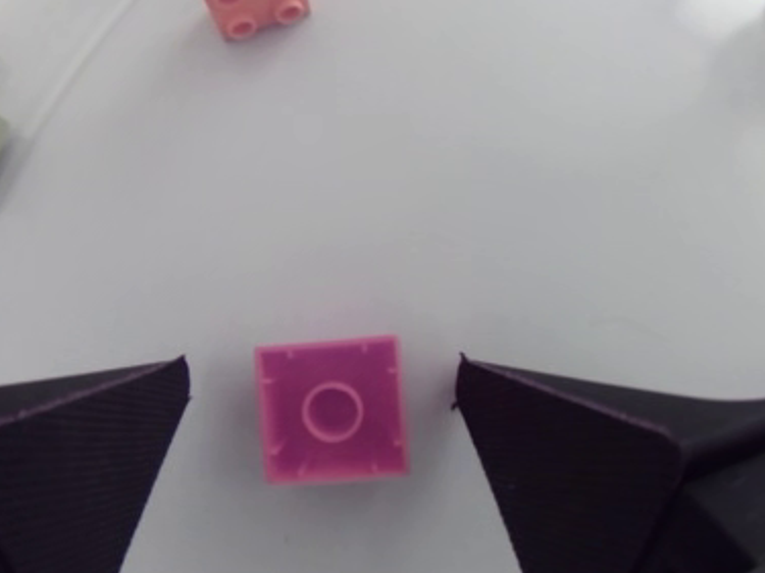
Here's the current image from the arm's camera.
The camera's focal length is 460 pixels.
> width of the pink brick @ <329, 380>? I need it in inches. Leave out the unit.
1.2
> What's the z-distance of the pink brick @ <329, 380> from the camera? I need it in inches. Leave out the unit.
3.9
